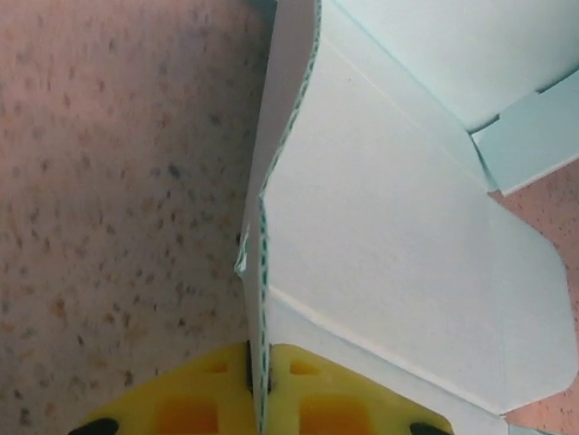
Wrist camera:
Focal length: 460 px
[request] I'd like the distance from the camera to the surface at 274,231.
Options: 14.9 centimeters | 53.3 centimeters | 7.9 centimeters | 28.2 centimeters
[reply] 14.9 centimeters
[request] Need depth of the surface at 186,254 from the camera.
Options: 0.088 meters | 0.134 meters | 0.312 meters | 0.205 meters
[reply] 0.134 meters
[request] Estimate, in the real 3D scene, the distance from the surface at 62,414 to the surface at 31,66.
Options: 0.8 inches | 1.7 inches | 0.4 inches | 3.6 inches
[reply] 3.6 inches
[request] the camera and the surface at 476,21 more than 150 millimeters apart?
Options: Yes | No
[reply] Yes
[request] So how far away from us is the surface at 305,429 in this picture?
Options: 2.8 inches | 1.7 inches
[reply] 2.8 inches
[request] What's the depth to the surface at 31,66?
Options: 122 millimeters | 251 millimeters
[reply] 122 millimeters
